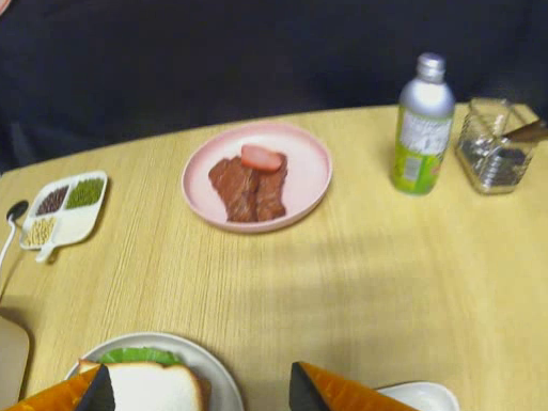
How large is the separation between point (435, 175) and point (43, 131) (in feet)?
2.904

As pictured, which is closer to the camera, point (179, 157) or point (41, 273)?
point (41, 273)

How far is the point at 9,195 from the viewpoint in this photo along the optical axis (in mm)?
587

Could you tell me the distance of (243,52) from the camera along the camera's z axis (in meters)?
0.551

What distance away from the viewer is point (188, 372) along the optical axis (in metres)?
0.263

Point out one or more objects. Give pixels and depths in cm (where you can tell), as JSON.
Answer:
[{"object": "leafy greens", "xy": [139, 356], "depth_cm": 29.7}, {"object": "clear glass holder", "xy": [495, 148]}, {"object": "small white divided dish", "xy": [64, 210], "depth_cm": 48.4}, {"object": "round wooden table", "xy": [447, 303], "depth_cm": 32.0}]

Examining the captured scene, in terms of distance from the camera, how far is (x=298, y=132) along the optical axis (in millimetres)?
512

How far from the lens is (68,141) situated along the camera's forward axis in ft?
2.561

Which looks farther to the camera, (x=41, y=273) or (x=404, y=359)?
(x=41, y=273)

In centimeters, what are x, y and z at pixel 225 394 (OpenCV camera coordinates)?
(-3.5, 19.3, 26.9)

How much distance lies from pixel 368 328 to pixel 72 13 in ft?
2.330

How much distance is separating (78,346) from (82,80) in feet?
1.946

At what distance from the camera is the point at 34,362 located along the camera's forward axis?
1.033ft

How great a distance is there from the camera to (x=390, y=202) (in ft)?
1.394

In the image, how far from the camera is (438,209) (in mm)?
405

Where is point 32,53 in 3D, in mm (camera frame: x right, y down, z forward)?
(-472, -383, 537)

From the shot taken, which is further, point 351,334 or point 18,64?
point 18,64

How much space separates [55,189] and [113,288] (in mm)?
289
